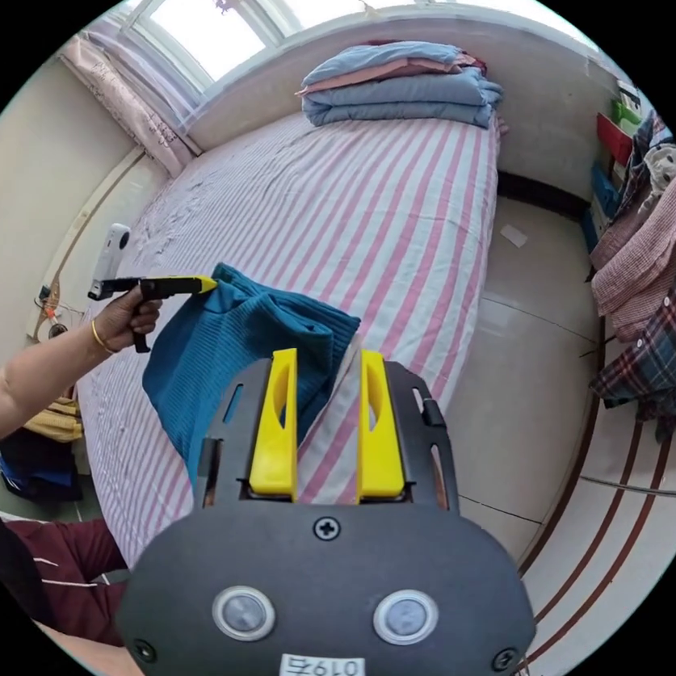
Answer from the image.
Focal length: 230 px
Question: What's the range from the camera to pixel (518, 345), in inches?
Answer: 30.0

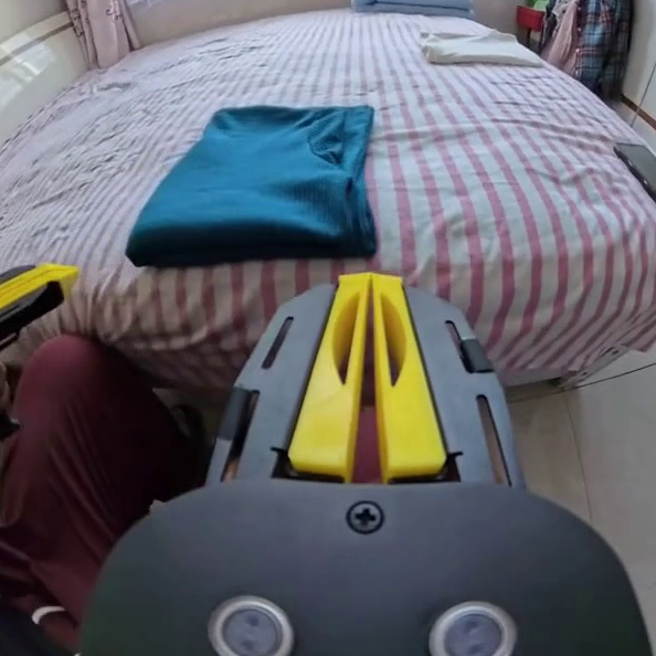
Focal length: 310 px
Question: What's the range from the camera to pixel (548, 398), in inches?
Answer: 29.2

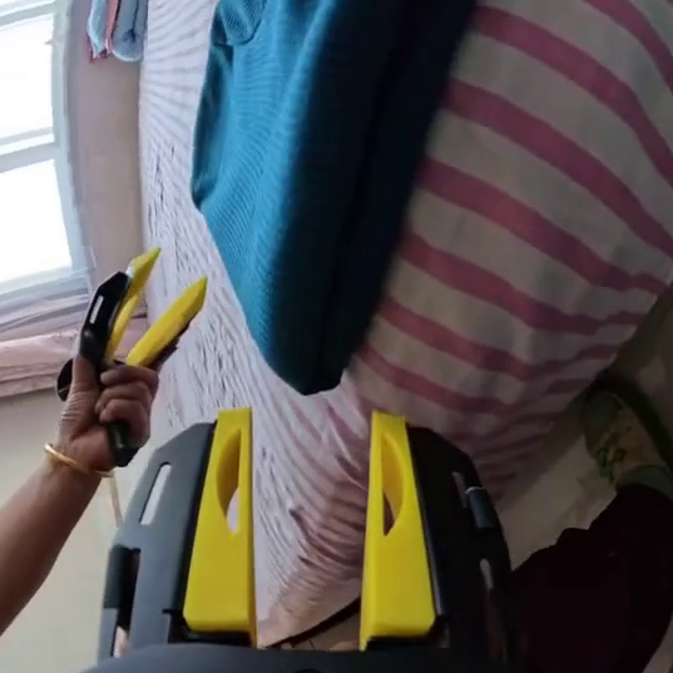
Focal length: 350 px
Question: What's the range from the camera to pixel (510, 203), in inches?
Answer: 5.7

